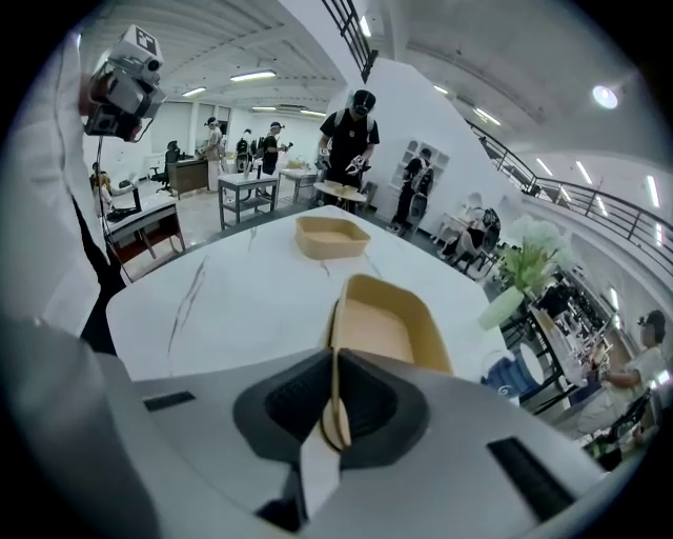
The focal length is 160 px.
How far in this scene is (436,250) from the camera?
3.146 metres

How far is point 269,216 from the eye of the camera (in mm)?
2077

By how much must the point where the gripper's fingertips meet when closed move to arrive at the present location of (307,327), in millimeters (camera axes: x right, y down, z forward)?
(-32, 22, 89)

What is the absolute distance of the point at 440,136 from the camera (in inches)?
94.47

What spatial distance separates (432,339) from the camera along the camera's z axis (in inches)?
5.96

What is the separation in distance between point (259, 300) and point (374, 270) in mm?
244

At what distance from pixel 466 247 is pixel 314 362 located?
212.2 centimetres

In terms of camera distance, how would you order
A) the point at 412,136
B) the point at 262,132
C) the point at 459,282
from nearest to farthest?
1. the point at 459,282
2. the point at 412,136
3. the point at 262,132

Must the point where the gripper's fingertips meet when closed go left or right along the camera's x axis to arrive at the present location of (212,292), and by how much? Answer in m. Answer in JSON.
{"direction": "left", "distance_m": 0.166}

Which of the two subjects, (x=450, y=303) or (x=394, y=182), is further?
(x=394, y=182)

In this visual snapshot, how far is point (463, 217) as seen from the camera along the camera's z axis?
119.12 inches

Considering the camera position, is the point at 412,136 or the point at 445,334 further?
the point at 412,136

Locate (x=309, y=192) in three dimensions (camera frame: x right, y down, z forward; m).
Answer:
(-0.582, -1.582, 3.026)

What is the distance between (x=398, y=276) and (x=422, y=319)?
0.195 m

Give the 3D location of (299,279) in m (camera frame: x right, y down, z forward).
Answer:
(-0.065, 0.016, 0.259)

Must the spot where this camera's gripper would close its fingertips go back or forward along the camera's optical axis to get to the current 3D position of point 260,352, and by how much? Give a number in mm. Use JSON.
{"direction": "forward", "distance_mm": 46}

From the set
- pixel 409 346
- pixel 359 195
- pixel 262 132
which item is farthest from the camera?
pixel 262 132

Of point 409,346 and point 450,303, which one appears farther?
point 450,303

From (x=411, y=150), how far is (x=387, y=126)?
0.731 meters

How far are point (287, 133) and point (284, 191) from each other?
252.6 cm

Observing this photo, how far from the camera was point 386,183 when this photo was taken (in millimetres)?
3188

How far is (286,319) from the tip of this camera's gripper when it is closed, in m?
0.108

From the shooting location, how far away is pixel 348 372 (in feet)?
0.305

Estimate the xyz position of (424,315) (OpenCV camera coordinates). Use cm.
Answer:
(10.2, 5.4, 17.1)

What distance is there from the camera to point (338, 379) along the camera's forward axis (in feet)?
0.326

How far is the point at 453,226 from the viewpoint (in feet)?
10.206

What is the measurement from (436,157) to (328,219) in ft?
12.504
